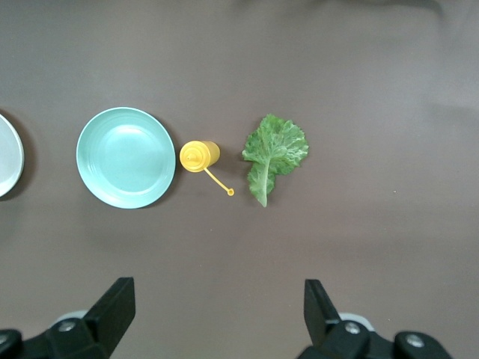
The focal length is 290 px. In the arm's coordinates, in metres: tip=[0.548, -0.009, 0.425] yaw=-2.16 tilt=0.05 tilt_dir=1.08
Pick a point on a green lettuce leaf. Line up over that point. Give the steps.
Green lettuce leaf: at (277, 147)
Where the gripper would land: (244, 184)
Error right in the image ≈ 0.065 m
Error up in the image ≈ 0.074 m
Image right, in the arm's axes = (cos(yaw), sin(yaw)) = (cos(-2.16), sin(-2.16)) = (-0.556, -0.831)
Image up, in the arm's axes = (-sin(yaw), cos(yaw)) = (0.831, -0.556)
Move = error right · image right + error up · image up = 0.065 · (-0.556, -0.831) + 0.074 · (0.831, -0.556) = (0.025, -0.095) m
New position = tip + move = (0.548, -0.009) + (0.025, -0.095) = (0.573, -0.104) m
Length of the move = √(0.025² + (-0.095)²) = 0.098 m
Lined up already (within 0.02 m)? 0.098 ≥ 0.02, so no
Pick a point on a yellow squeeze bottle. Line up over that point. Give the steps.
Yellow squeeze bottle: at (198, 155)
Where the gripper would land: (244, 184)
Error right in the image ≈ -0.062 m
Error up in the image ≈ 0.066 m
Image right, in the arm's axes = (cos(yaw), sin(yaw)) = (cos(-2.16), sin(-2.16)) = (-0.556, -0.831)
Image up, in the arm's axes = (-sin(yaw), cos(yaw)) = (0.831, -0.556)
Move = error right · image right + error up · image up = -0.062 · (-0.556, -0.831) + 0.066 · (0.831, -0.556) = (0.089, 0.015) m
New position = tip + move = (0.548, -0.009) + (0.089, 0.015) = (0.637, 0.006) m
Length of the move = √(0.089² + 0.015²) = 0.090 m
Lined up already (within 0.02 m)? 0.090 ≥ 0.02, so no
